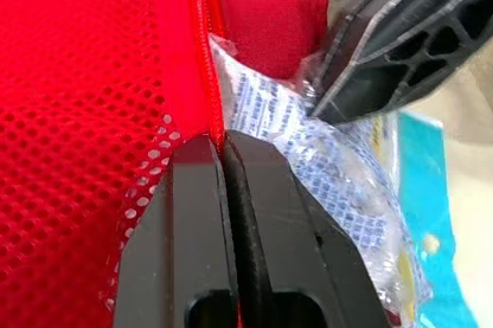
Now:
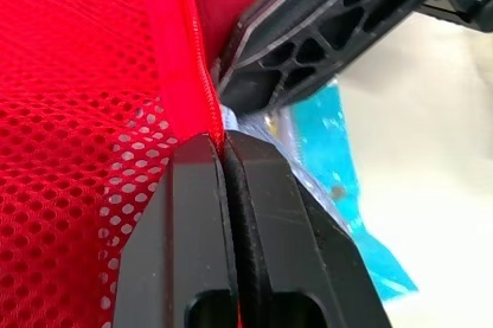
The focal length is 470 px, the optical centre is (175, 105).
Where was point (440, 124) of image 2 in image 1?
hidden
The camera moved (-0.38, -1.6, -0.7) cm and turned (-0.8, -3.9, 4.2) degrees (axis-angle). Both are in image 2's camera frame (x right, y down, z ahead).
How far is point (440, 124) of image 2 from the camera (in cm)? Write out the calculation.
Same point in image 1: hidden, so can't triangulate
Estimated depth ≈ 15.9 cm
